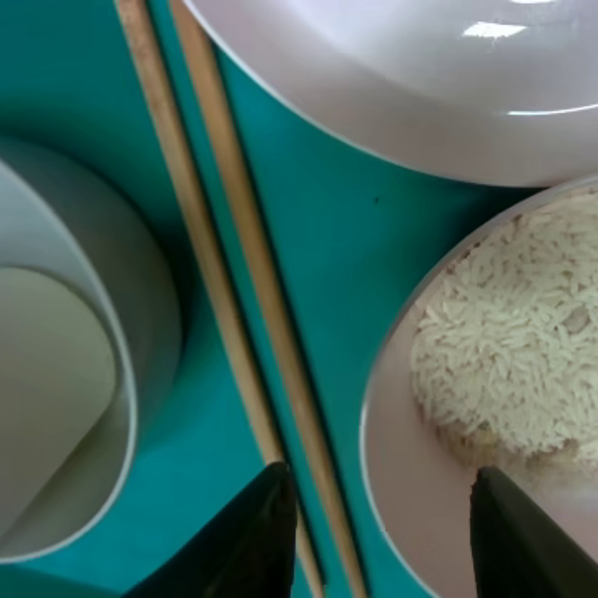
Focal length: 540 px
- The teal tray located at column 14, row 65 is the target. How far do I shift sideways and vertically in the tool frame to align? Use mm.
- Left: 104 millimetres, up: 68 millimetres.
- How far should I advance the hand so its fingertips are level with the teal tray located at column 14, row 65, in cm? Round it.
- 9 centimetres.
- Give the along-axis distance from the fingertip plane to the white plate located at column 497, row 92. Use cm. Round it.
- 6 centimetres.
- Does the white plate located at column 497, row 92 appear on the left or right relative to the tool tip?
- Right.
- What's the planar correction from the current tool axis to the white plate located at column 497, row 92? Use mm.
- Right: 27 millimetres, up: 62 millimetres.
